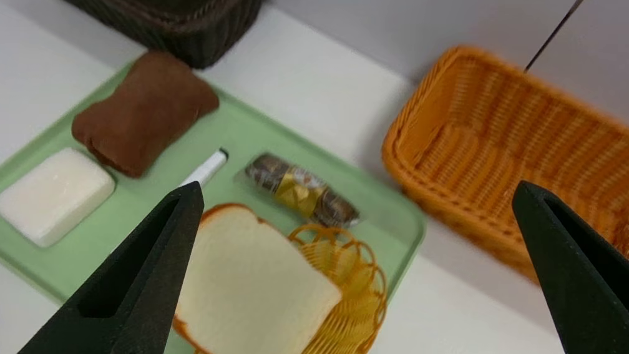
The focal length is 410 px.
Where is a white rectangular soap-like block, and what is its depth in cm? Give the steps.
Pixel: (53, 197)
Edges: (32, 169), (78, 222)
Span in the image = sqrt((78 - 32)**2 + (222 - 169)**2) = 70 px
Physical span ~ 6.5 cm
Depth = focal length * physical span / span in the image = 410 * 6.5 / 70 = 38.1 cm
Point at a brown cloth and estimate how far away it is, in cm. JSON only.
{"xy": [131, 123], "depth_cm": 36.3}
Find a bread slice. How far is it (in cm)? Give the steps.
Pixel: (258, 300)
Edges: (202, 349), (291, 245)
Span in the image = sqrt((291 - 202)**2 + (349 - 245)**2) = 137 px
Physical span ~ 9.9 cm
Depth = focal length * physical span / span in the image = 410 * 9.9 / 137 = 29.6 cm
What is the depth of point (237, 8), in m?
0.429
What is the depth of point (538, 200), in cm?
10.4
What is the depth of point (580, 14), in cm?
35.6
